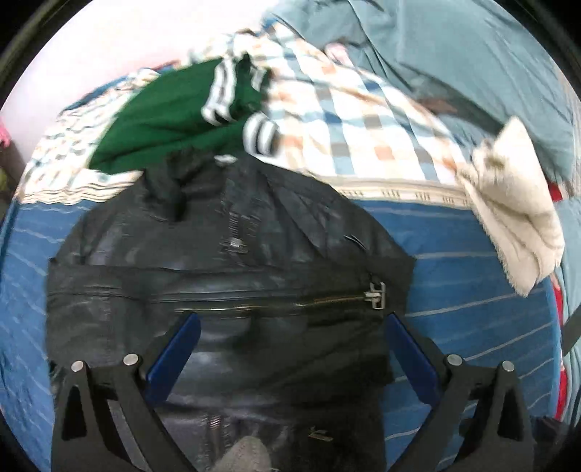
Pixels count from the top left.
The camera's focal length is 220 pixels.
How far from the camera would you say the point at (212, 334) is (cm)?

20.2

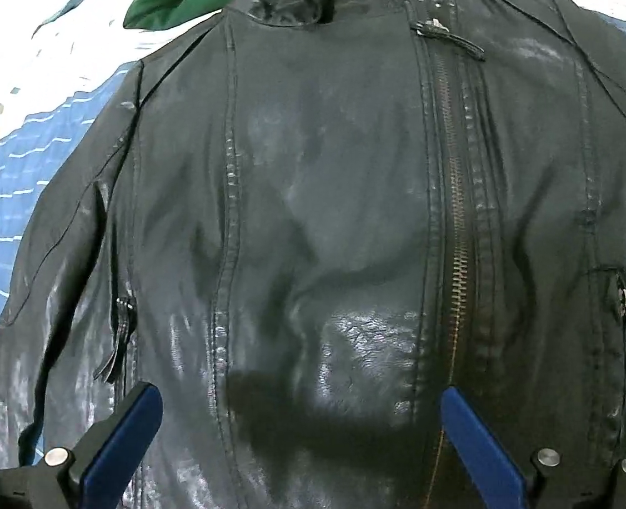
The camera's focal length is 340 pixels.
How far from the camera would you say the point at (465, 198) is (cm)?

15.9

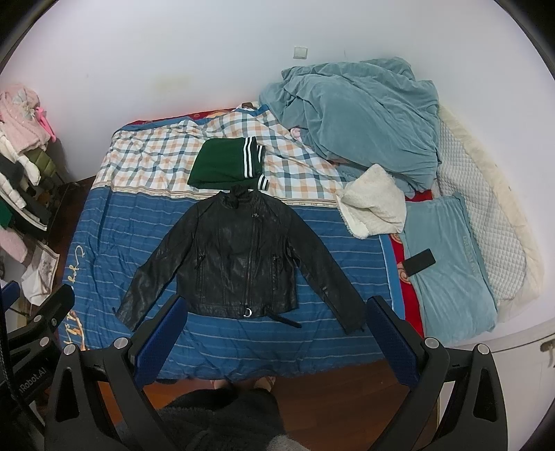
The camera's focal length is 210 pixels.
How far from the camera would you say the point at (415, 195) is (cm)?

90.1

